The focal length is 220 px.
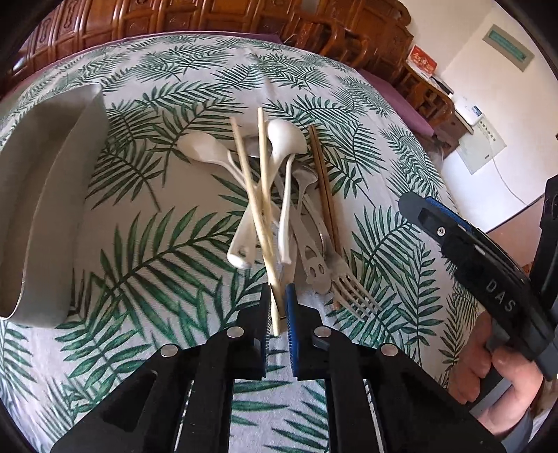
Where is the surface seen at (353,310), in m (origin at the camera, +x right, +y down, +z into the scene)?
(0.059, 0.058, 0.154)

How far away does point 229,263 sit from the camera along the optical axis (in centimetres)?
14.0

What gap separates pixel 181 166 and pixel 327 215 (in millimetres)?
130

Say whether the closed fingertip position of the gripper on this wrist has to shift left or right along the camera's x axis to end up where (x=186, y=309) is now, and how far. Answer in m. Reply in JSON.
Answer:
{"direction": "left", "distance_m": 0.057}

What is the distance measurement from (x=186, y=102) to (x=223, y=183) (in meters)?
0.127

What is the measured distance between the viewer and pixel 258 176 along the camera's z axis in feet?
0.584

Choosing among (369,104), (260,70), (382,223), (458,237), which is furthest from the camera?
(369,104)

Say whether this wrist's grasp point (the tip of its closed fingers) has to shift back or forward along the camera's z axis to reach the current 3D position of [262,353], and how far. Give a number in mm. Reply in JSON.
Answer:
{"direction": "back", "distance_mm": 59}

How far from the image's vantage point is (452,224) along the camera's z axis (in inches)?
3.84

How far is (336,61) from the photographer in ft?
1.503

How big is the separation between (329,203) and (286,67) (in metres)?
0.325

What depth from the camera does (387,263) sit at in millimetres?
186

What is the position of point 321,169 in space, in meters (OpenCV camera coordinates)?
(0.042, -0.067, 0.203)

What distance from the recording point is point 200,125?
0.602 feet

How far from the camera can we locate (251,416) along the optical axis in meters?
0.101

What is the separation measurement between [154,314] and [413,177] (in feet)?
1.197

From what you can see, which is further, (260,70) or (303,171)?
(260,70)

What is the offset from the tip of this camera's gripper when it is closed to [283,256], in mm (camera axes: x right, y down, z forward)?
(3, -23, 4)

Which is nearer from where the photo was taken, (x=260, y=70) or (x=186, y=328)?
(x=186, y=328)

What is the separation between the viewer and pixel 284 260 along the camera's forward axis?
0.442ft

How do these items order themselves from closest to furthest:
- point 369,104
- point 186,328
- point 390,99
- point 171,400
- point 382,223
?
point 171,400
point 186,328
point 382,223
point 369,104
point 390,99

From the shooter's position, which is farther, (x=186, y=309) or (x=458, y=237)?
(x=186, y=309)

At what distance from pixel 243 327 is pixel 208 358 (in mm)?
22

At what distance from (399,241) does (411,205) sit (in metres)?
0.095

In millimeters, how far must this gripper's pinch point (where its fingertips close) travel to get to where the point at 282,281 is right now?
8

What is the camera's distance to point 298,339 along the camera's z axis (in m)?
0.078

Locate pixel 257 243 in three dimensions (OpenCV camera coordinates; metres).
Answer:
(-0.014, 0.004, 0.140)
